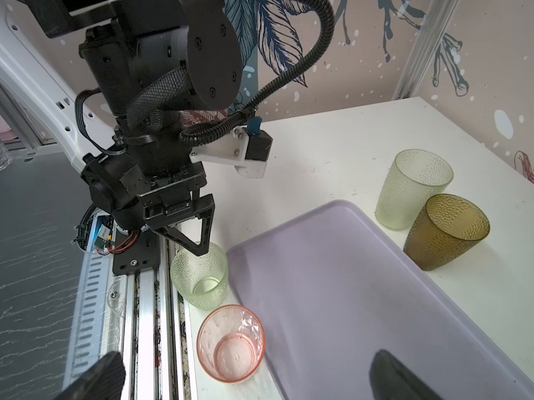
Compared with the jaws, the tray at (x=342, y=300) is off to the right.
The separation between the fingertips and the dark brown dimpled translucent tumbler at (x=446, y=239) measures 0.35 m.
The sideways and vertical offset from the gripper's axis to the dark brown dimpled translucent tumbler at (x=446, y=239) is 0.26 m right and 0.08 m down.
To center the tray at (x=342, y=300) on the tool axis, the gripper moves 0.14 m right and 0.18 m down.
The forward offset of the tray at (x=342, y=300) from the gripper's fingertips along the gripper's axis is 0.22 m.
